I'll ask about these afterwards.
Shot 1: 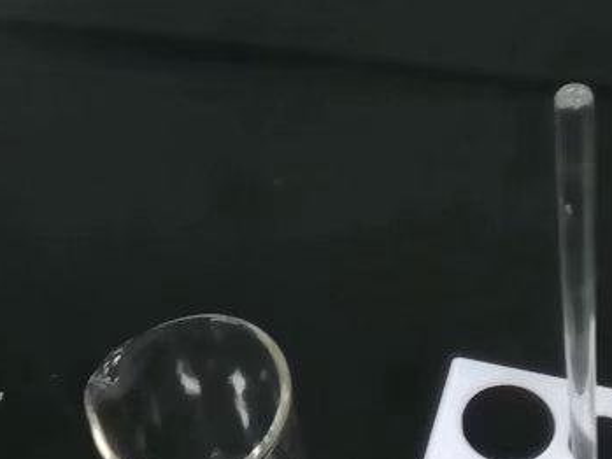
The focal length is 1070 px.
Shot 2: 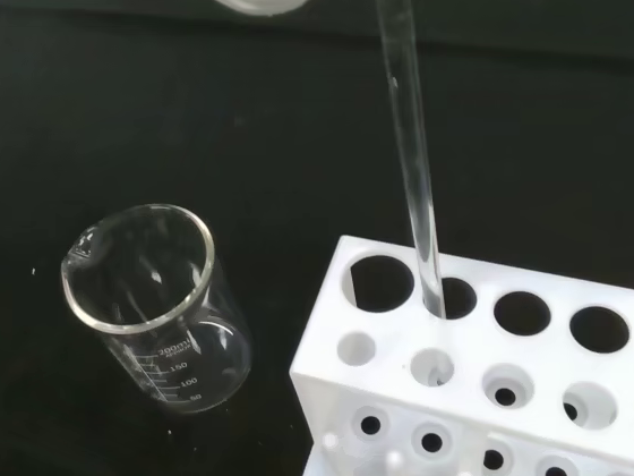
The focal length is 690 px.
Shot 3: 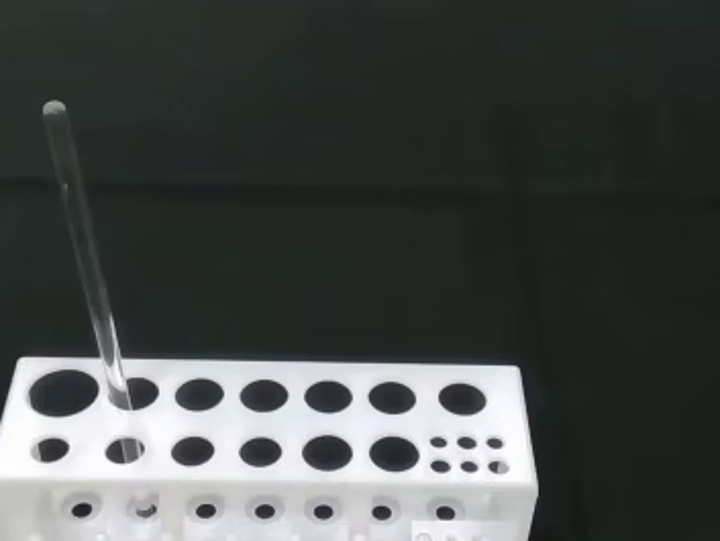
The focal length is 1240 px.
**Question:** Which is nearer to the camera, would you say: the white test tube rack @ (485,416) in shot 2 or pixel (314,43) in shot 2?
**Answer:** the white test tube rack @ (485,416) in shot 2

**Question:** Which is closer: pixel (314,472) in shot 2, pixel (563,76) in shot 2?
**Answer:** pixel (314,472) in shot 2

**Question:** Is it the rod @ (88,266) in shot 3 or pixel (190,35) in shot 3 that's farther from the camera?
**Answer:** pixel (190,35) in shot 3

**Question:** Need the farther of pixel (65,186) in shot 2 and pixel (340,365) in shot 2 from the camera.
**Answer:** pixel (65,186) in shot 2

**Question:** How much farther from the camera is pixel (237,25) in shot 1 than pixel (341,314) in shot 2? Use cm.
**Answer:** 35.5 cm

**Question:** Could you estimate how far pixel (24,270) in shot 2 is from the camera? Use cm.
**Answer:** 43.2 cm

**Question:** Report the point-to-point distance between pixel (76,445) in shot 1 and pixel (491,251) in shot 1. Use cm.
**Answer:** 20.7 cm

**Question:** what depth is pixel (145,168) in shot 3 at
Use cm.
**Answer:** 80.9 cm

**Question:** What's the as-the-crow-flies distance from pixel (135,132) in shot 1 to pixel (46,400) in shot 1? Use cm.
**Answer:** 17.0 cm

